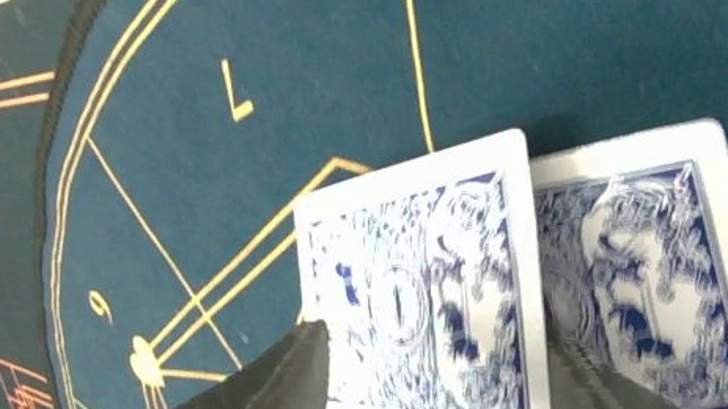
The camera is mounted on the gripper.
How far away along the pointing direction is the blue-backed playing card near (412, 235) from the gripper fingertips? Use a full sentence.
The axial distance from the jaws to the blue-backed playing card near (412, 235) is 2.7 cm.
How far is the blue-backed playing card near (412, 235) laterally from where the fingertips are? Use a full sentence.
To be in line with the blue-backed playing card near (412, 235), the fingertips should slide 0.4 cm to the left.
